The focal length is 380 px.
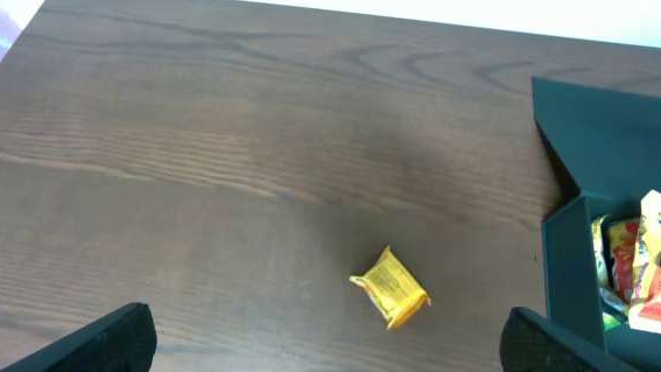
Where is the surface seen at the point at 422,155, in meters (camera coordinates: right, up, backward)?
(0.122, 0.040, -0.505)

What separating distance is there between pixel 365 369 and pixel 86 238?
1.156 ft

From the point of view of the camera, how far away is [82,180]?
474mm

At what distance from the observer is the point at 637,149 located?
0.49 m

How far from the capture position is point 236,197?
47.0 cm

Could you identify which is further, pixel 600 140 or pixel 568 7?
pixel 568 7

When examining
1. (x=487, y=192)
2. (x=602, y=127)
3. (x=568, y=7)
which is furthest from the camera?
(x=568, y=7)

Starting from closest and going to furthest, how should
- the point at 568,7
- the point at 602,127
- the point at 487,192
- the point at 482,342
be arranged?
the point at 482,342 < the point at 487,192 < the point at 602,127 < the point at 568,7

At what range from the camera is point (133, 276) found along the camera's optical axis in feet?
1.38

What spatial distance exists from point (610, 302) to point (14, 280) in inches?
25.14

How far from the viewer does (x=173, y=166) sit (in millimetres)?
487

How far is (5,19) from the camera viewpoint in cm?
75.7

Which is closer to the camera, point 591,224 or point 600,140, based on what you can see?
point 591,224

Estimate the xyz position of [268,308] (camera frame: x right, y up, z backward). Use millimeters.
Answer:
(-68, -134, -411)

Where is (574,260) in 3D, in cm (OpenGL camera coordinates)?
(25.3, -7.8, -39.2)

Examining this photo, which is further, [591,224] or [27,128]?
[27,128]

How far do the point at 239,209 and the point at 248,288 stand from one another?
9.8 cm

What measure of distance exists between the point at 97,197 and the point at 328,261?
0.30m

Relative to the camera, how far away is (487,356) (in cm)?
39.6

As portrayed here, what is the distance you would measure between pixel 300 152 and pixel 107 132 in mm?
264

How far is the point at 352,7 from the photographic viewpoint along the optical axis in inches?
24.70

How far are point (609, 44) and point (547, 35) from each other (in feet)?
0.32

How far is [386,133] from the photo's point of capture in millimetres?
520
